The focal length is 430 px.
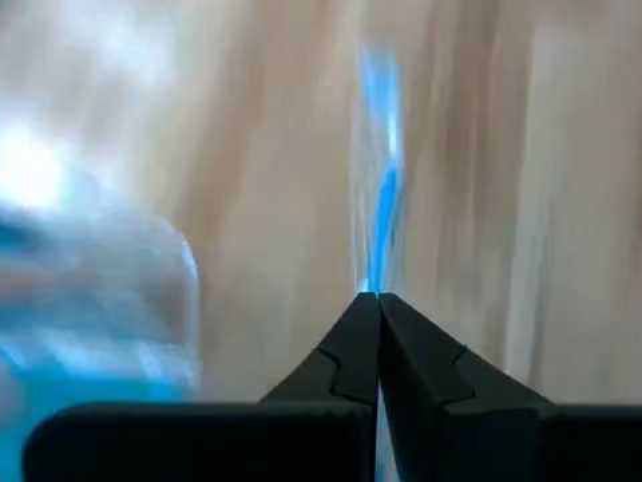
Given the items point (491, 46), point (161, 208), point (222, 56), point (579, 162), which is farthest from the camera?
point (222, 56)

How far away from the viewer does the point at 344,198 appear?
7.21 inches

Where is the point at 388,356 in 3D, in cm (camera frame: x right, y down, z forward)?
(1.3, 2.3, 8.5)

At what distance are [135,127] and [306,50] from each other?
0.319ft

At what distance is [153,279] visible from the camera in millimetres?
195

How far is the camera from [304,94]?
206 mm

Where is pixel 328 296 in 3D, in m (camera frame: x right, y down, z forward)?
(0.003, 0.022, 0.172)

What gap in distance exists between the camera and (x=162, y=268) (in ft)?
0.643

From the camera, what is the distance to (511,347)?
0.148 meters

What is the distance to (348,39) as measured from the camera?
0.684 feet

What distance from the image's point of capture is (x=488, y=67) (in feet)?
0.601

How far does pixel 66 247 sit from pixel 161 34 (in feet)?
0.421

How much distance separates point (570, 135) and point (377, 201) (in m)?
0.079

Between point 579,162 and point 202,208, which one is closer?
point 579,162

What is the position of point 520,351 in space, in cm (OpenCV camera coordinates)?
(6.9, 3.8, 14.7)

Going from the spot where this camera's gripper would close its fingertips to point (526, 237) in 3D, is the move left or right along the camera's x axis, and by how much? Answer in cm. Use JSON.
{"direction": "right", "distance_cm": 6.2}

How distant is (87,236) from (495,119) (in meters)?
0.191

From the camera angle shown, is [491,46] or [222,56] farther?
[222,56]

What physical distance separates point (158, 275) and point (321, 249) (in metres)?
0.075

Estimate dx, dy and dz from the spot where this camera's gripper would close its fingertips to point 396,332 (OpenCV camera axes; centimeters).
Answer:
(0.1, -0.3, -2.8)

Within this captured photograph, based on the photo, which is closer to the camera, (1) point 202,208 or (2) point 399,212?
(2) point 399,212

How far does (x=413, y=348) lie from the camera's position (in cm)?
7.4

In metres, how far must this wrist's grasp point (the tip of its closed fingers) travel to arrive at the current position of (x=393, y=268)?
0.062

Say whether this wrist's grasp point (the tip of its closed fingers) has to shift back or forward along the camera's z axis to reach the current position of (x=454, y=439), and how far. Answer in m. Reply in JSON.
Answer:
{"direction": "back", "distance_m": 0.055}

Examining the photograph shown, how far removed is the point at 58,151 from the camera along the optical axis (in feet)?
0.779

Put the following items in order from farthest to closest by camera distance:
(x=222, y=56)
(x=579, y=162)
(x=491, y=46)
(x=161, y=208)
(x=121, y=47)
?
(x=121, y=47) → (x=222, y=56) → (x=161, y=208) → (x=491, y=46) → (x=579, y=162)

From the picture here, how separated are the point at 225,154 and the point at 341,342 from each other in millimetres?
151
